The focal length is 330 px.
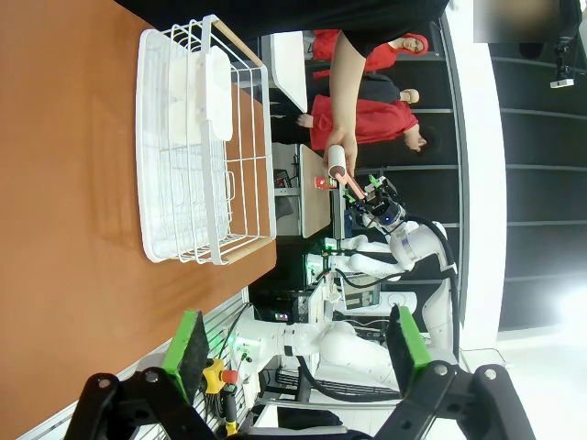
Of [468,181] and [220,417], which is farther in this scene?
[468,181]

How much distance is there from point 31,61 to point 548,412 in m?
3.484

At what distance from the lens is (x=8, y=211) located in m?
0.259

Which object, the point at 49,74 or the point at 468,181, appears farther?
the point at 468,181

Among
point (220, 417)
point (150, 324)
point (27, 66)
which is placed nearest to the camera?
point (27, 66)

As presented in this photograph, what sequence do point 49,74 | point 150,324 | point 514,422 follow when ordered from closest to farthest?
point 514,422 < point 49,74 < point 150,324

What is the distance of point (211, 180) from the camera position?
48.1 centimetres

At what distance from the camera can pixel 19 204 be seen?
0.900 feet

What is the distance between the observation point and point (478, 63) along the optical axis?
2.716m

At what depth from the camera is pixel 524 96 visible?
2.710 meters

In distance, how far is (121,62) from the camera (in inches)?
17.16

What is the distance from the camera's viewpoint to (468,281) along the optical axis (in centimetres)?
299.5

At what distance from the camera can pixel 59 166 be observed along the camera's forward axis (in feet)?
1.095

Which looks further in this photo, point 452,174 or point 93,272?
point 452,174

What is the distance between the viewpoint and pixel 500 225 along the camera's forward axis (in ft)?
9.400

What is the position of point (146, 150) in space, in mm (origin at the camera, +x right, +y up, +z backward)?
(-245, 124, -510)

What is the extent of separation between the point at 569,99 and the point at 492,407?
4.170 metres

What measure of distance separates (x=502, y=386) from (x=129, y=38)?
24.42 inches

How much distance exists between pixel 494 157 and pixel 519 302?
160.5cm

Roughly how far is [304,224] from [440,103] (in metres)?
2.174

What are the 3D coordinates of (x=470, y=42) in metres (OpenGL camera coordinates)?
(1.805, 1.862, -2.699)

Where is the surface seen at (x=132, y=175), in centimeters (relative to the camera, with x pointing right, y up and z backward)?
(-25.4, 7.8, -48.0)

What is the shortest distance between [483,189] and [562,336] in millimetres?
2042
